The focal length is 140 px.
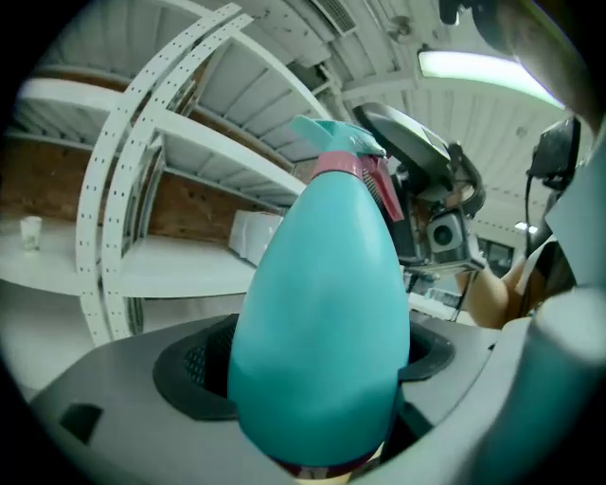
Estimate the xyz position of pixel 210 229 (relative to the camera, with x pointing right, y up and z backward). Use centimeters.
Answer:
(-70.6, 9.7, -91.9)

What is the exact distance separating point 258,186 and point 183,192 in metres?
0.51

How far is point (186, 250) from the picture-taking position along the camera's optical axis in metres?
0.58

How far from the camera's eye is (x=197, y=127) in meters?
0.26

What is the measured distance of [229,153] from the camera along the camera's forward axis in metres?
0.34

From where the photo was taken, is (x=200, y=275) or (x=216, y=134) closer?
(x=216, y=134)

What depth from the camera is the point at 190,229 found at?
809 mm

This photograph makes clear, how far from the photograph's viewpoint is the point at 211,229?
92.4cm

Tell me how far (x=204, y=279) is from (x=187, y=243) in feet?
1.67

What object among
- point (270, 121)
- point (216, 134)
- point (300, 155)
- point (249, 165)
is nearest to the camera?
point (216, 134)

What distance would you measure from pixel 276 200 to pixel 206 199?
19.50 inches

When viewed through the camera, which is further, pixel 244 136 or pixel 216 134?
pixel 244 136

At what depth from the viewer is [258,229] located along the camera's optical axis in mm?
659

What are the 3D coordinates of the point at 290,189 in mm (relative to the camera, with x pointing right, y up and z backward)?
(-74, 216, -561)

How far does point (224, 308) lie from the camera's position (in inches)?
34.87

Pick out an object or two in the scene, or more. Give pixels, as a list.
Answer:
- fat blue spray bottle (322,312)

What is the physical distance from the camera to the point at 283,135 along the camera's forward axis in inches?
34.01

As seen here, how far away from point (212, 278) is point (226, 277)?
0.05m
